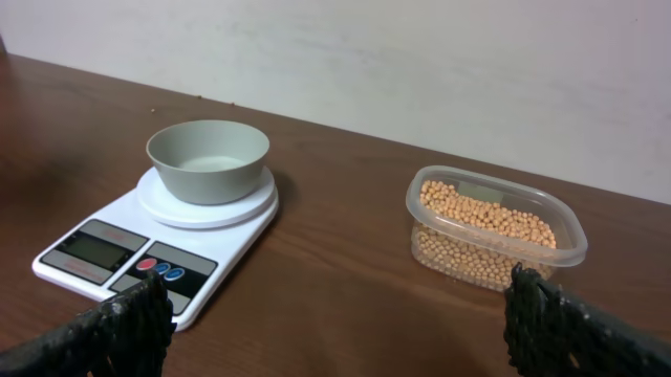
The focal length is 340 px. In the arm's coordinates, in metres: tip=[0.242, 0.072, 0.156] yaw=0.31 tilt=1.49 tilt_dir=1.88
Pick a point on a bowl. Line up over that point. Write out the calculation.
Bowl: at (206, 153)
Where the gripper would land: below the picture
Error right in the picture ≈ -0.140 m
Error up in the picture ≈ 0.294 m
Picture right, in the arm's axes = (cos(yaw), sin(yaw)) = (cos(0.31), sin(0.31)) = (0.952, 0.305)
Picture up, in the arm's axes = (-sin(yaw), cos(yaw)) = (-0.305, 0.952)
Move = error right * picture right + error up * picture up = -0.140 * (0.952, 0.305) + 0.294 * (-0.305, 0.952) = (-0.223, 0.237) m
Goal = tip + move = (0.242, 0.072) + (-0.223, 0.237) = (0.019, 0.309) m
Distance to move = sqrt((-0.223)^2 + 0.237^2) = 0.325 m
Lined up before the move (within 0.02 m)? 0.325 >= 0.02, so no
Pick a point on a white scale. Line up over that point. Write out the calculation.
White scale: at (171, 236)
Where the gripper would land: below the picture
Error right in the picture ≈ -0.138 m
Error up in the picture ≈ 0.183 m
Picture right, in the arm's axes = (cos(yaw), sin(yaw)) = (cos(0.31), sin(0.31)) = (0.952, 0.305)
Picture up, in the arm's axes = (-sin(yaw), cos(yaw)) = (-0.305, 0.952)
Move = error right * picture right + error up * picture up = -0.138 * (0.952, 0.305) + 0.183 * (-0.305, 0.952) = (-0.187, 0.132) m
Goal = tip + move = (0.242, 0.072) + (-0.187, 0.132) = (0.055, 0.204) m
Distance to move = sqrt((-0.187)^2 + 0.132^2) = 0.229 m
Lined up before the move (within 0.02 m)? 0.229 >= 0.02, so no
